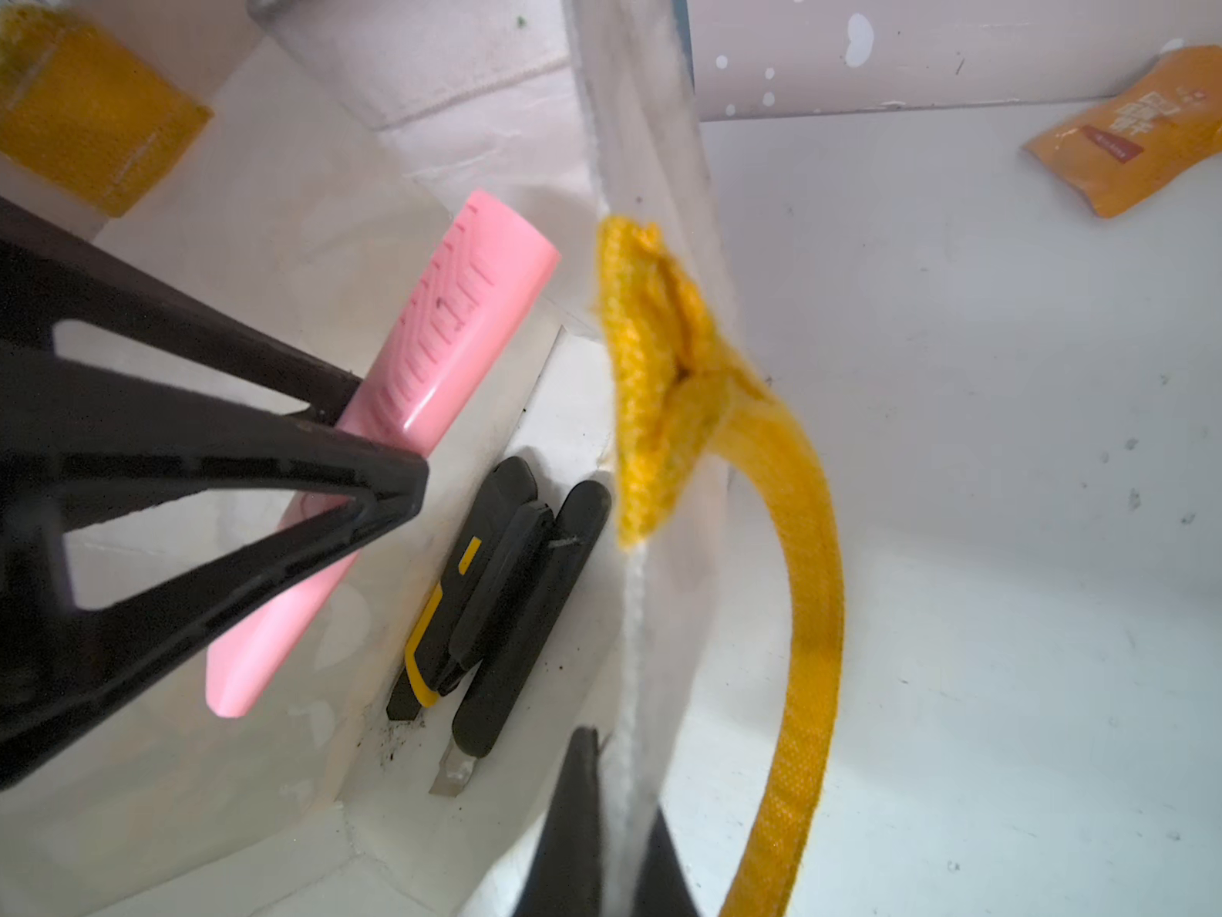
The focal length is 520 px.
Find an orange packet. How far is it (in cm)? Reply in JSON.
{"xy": [1200, 107], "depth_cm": 26.4}
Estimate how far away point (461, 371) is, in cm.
11.1
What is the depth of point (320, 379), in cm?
11.9
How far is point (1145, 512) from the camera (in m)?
0.226
